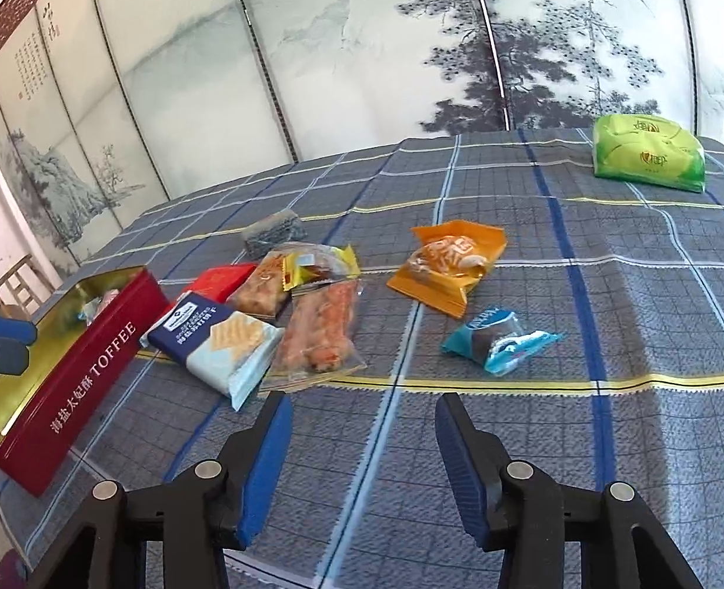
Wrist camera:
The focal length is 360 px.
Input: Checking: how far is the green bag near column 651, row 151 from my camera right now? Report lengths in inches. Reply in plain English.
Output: Relative to the camera, the green bag near column 651, row 151 sits at a depth of 10 inches.
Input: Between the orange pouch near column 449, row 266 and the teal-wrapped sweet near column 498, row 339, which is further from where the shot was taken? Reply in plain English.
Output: As for the teal-wrapped sweet near column 498, row 339 and the orange pouch near column 449, row 266, the farther away is the orange pouch.
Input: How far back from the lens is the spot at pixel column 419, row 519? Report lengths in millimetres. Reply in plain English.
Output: Measured from the camera, the spot at pixel column 419, row 519 is 123 millimetres away.
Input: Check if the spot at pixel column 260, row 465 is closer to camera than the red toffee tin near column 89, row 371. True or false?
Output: true
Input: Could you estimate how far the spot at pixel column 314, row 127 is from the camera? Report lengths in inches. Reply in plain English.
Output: The camera is separated from the spot at pixel column 314, row 127 by 30 inches.
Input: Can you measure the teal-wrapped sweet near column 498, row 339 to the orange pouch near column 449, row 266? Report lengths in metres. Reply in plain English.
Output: The distance from the teal-wrapped sweet near column 498, row 339 to the orange pouch near column 449, row 266 is 0.07 metres.
